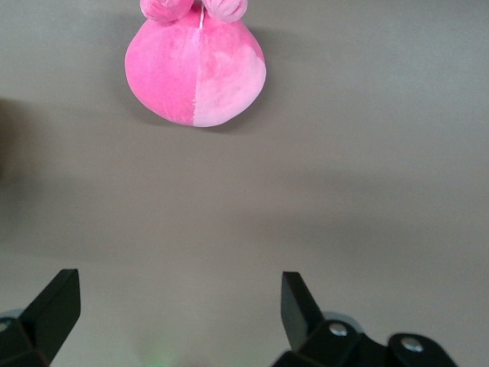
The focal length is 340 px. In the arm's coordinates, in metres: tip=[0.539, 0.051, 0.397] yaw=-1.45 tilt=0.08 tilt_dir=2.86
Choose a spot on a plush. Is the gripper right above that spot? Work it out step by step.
Plush: at (193, 60)
Where the gripper would land: (205, 145)
Error right in the picture ≈ -0.009 m
Error up in the picture ≈ 0.120 m
Picture right, in the arm's axes = (cos(yaw), sin(yaw)) = (cos(-1.45), sin(-1.45)) = (0.121, -0.993)
Picture up, in the arm's axes = (-sin(yaw), cos(yaw)) = (0.993, 0.121)
Move = error right × picture right + error up × picture up = -0.009 × (0.121, -0.993) + 0.120 × (0.993, 0.121) = (0.118, 0.023) m
Target = tip + move = (0.539, 0.051) + (0.118, 0.023) = (0.657, 0.074) m
Length of the move = √(0.118² + 0.023²) = 0.120 m
Lined up (within 0.02 m)? 0.120 ≥ 0.02, so no
